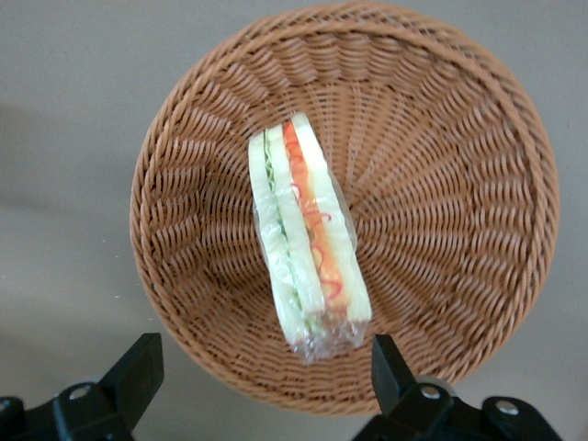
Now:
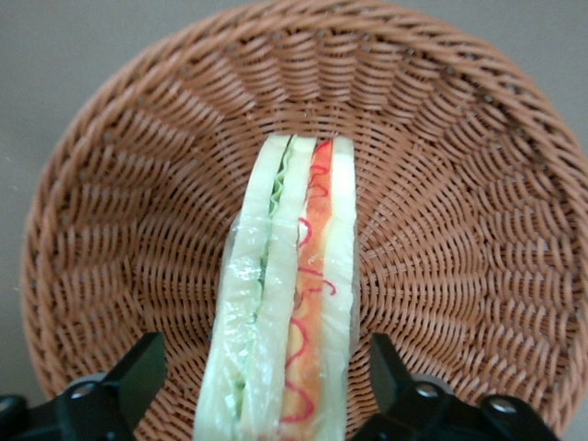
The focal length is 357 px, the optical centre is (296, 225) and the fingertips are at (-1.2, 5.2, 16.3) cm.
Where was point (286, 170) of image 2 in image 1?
[270, 157]
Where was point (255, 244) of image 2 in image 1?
[270, 213]
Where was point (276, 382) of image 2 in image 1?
[312, 281]
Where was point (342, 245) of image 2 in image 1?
[323, 187]
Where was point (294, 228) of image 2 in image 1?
[289, 191]
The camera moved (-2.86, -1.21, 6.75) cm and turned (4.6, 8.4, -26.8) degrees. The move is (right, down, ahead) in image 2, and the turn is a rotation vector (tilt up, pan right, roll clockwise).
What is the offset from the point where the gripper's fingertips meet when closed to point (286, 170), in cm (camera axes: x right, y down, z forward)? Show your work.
Same point in image 1: (270, 157)
Lens distortion: small
Without the rotation = (270, 157) rotated by (-4.6, -8.4, 26.8) degrees = (246, 168)
Disparity in x = 246 - 286 = -40 px
Pixels from centre = 246 - 296 = -50 px
Depth = (focal length * move right - pixels from centre * move ahead) / disparity = (357 * (-2.86) - (-50) * 6.75) / (-40) = (-1021.02 - (-337.5)) / (-40) = -683.52 / (-40) = 17.1 cm
Right of the camera = (x - centre x) * depth / focal length = (286 - 296) * 17.1 / 357 = -0.5 cm
Down from the camera = (y - centre y) * depth / focal length = (170 - 225) * 17.1 / 357 = -2.6 cm
From the fingertips = (right, down, depth) - fingertips = (-0.5, -2.6, 17.1) - (-1.2, 5.2, 16.3) = (0.7, -7.8, 0.8) cm
Would closing now pinch that exact spot? no
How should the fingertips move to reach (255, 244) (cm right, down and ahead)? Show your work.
Same point in image 1: (270, 213)
Lens distortion: small
Without the rotation = (270, 213) rotated by (-4.6, -8.4, 26.8) degrees = (220, 218)
Disparity in x = 220 - 255 = -35 px
Pixels from centre = 220 - 296 = -76 px
Depth = (focal length * move right - pixels from centre * move ahead) / disparity = (357 * (-2.86) - (-76) * 6.75) / (-35) = (-1021.02 - (-513)) / (-35) = -508.02 / (-35) = 14.5 cm
Right of the camera = (x - centre x) * depth / focal length = (255 - 296) * 14.5 / 357 = -1.7 cm
Down from the camera = (y - centre y) * depth / focal length = (244 - 225) * 14.5 / 357 = 0.8 cm
From the fingertips = (right, down, depth) - fingertips = (-1.7, 0.8, 14.5) - (-1.2, 5.2, 16.3) = (-0.5, -4.4, -1.8) cm
Would closing now pinch that exact spot? no
